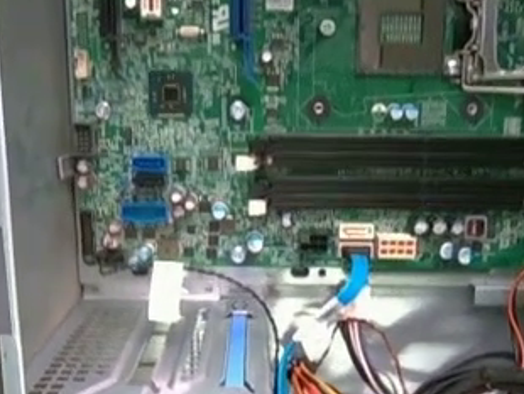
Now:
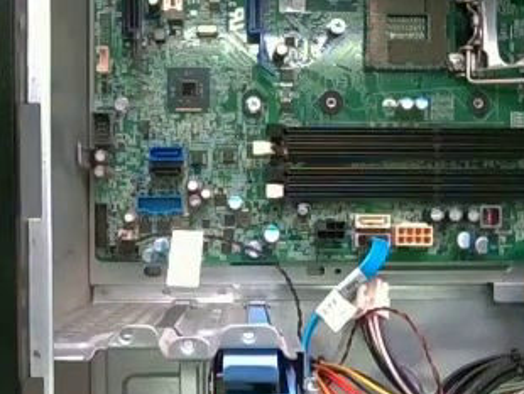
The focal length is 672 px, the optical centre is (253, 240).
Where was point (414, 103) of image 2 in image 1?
[404, 113]
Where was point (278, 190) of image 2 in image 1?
[261, 206]
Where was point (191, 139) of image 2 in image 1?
[175, 146]
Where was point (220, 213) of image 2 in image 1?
[205, 220]
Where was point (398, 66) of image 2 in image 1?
[389, 71]
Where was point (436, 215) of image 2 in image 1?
[421, 227]
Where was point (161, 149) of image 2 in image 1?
[144, 159]
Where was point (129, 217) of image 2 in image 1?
[114, 227]
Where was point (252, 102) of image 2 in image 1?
[237, 108]
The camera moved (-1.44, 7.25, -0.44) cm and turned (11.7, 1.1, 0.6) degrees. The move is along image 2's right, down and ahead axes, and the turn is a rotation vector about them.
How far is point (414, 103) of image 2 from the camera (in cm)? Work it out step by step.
Same point in image 1: (404, 113)
Lens distortion: small
Without the rotation = (404, 113) rotated by (-11.7, -1.1, -0.6) degrees = (387, 250)
Parallax in y = 250 − 103 = 147 px
Pixels from centre = 250 − 240 = 10 px
Depth = (focal length × move down − pixels from centre × move ahead) ÷ parallax = (672 × 7.25 − 10 × (-0.44)) ÷ 147 = (4872 − (-4.4)) ÷ 147 = 4876.4 ÷ 147 = 33.2 cm
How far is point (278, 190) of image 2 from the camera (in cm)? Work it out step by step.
Same point in image 1: (261, 206)
Lens distortion: small
Without the rotation = (261, 206) rotated by (-11.7, -1.1, -0.6) degrees = (248, 344)
Parallax in y = 344 − 190 = 154 px
Pixels from centre = 344 − 240 = 104 px
Depth = (focal length × move down − pixels from centre × move ahead) ÷ parallax = (672 × 7.25 − 104 × (-0.44)) ÷ 154 = (4872 − (-45.76)) ÷ 154 = 4917.76 ÷ 154 = 31.9 cm
